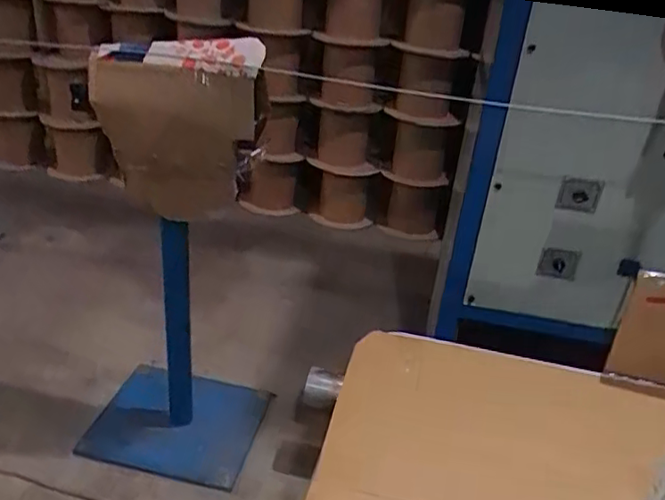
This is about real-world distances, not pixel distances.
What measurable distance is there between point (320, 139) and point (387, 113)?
30.2 cm

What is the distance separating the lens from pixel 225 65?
110.0cm

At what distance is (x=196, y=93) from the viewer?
3.659 feet

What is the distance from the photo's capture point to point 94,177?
8.873 ft

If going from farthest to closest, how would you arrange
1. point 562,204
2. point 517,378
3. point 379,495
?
point 562,204, point 517,378, point 379,495

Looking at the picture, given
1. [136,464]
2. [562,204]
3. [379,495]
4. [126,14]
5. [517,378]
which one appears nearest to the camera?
[379,495]

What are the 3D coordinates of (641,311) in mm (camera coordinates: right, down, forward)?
(452, 89, 865)

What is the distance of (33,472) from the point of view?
1.491 m

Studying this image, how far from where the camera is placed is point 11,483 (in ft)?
4.789

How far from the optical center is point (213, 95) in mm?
1112

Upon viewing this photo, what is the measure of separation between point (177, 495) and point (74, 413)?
1.342 ft

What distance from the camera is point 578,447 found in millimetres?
785

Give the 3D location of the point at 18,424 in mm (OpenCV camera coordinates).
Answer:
(-854, 474, 1607)

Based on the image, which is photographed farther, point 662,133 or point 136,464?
point 136,464

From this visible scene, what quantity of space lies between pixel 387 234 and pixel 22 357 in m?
1.659

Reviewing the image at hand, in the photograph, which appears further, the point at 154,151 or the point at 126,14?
the point at 126,14

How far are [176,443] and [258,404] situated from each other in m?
0.299

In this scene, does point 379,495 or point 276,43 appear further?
point 276,43

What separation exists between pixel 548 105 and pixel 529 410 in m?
0.576

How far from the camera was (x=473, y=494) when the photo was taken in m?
0.702

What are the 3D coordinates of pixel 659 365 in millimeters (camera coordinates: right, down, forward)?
(503, 178, 911)

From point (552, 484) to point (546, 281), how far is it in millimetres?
804

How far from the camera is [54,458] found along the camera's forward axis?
4.994ft
